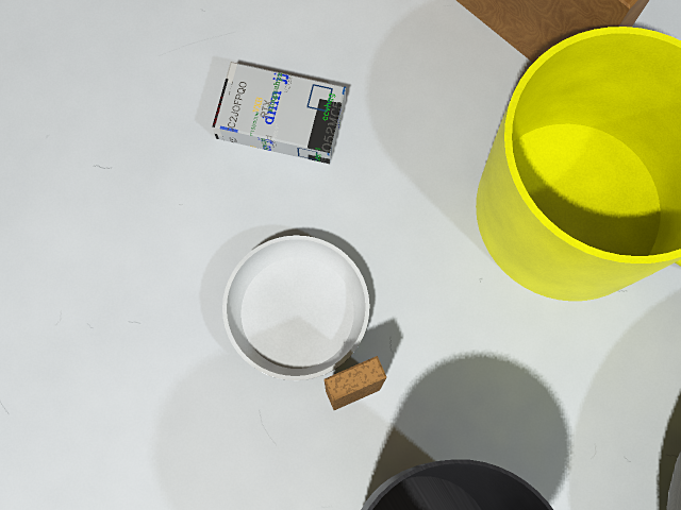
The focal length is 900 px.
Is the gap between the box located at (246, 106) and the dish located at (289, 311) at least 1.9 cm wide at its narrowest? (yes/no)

yes

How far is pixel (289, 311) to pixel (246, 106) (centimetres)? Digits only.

9.3

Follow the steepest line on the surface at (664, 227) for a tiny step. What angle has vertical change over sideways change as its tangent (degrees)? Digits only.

87

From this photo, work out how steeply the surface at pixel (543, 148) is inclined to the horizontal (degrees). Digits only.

0

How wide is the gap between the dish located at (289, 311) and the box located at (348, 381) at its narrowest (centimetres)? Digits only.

0.5

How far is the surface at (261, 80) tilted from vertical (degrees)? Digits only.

90

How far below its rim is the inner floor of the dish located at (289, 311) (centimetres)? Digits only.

1.4

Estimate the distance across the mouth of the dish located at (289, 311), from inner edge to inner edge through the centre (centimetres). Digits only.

5.8

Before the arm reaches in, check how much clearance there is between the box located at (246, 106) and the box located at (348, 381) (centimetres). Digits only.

9.6

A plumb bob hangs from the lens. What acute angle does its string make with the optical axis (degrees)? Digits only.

13

